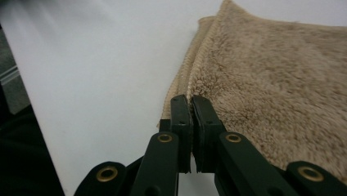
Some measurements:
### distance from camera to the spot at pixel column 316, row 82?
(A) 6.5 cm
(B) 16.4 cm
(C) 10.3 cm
C

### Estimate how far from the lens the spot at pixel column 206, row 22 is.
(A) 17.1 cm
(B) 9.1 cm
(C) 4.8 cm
A

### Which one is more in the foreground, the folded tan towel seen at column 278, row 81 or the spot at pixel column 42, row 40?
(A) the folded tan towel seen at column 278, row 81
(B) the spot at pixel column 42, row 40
A

